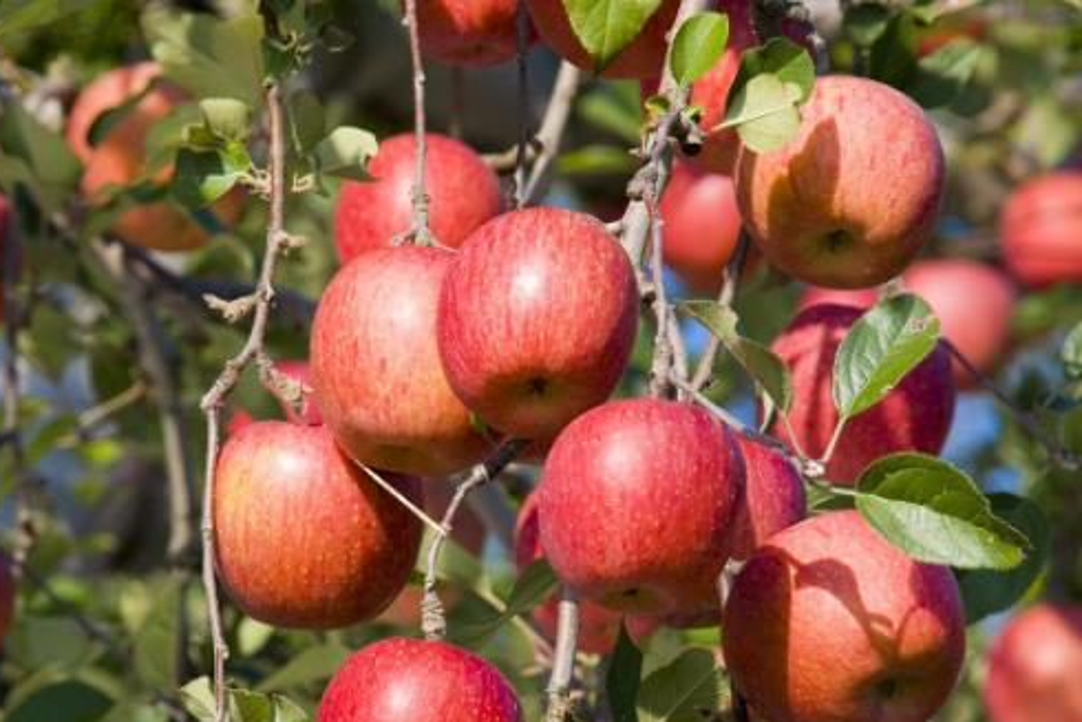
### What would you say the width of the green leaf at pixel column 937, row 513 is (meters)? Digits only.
0.035

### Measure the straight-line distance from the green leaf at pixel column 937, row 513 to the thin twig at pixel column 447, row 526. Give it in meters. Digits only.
0.175

